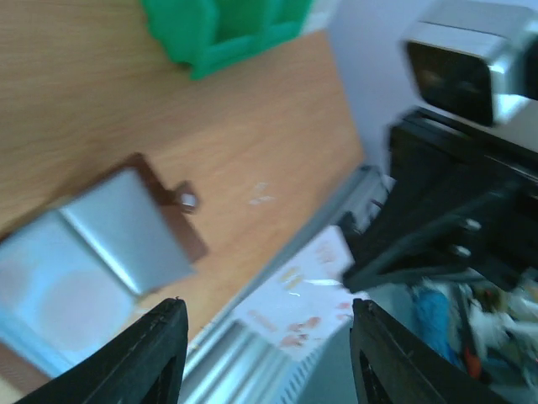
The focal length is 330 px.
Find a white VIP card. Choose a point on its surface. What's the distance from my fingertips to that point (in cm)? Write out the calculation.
Where the fingertips would meet: at (268, 316), depth ≈ 9.5 cm
White VIP card: at (294, 311), depth ≈ 14.8 cm
Forward = object depth - fingertip depth = 14.8 - 9.5 = 5.3 cm
Right of the fingertips ≈ 1.2 cm
Down from the fingertips ≈ 1.7 cm
Straight-line distance = sqrt(forward^2 + right^2 + down^2) = sqrt(5.3^2 + 1.2^2 + 1.7^2) = 5.7 cm
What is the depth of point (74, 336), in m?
0.219
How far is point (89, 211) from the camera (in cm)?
22.9
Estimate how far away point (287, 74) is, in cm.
51.0
